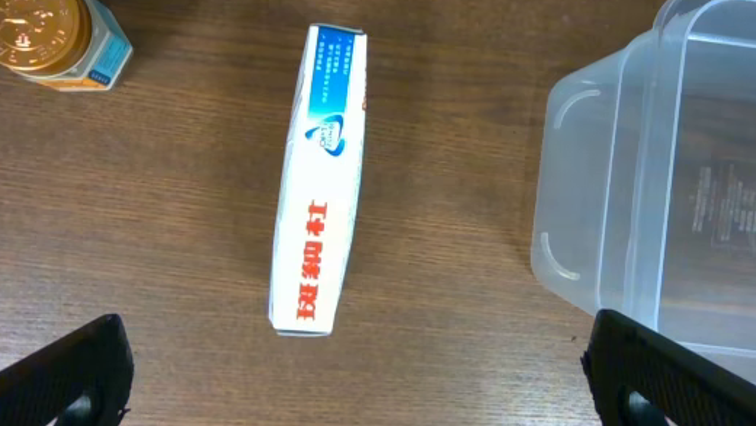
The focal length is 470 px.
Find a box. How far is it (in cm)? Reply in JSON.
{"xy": [322, 172], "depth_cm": 18.7}
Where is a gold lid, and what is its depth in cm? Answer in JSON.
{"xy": [31, 23], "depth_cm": 17.3}
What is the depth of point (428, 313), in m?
0.241
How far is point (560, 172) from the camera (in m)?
0.243
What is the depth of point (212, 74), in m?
0.231
